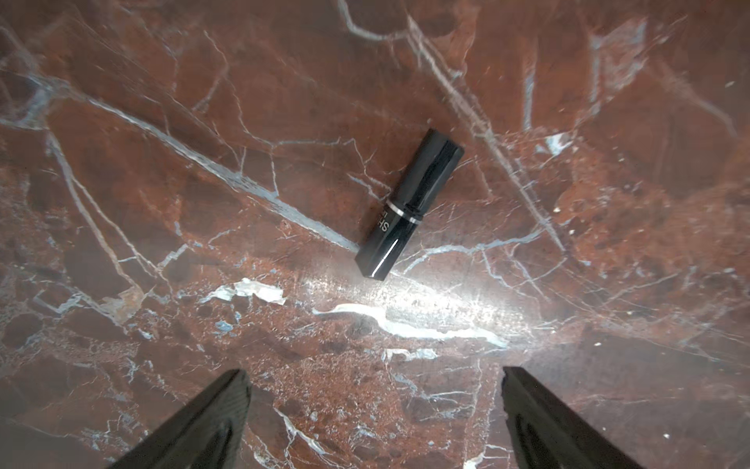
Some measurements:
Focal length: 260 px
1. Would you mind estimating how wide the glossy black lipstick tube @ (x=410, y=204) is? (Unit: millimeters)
Best guess: 19 mm.
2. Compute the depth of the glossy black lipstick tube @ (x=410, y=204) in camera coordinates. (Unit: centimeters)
Approximately 12.6 cm.
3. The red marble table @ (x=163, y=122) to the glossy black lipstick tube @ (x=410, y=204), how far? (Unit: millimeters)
Looks like 134 mm.
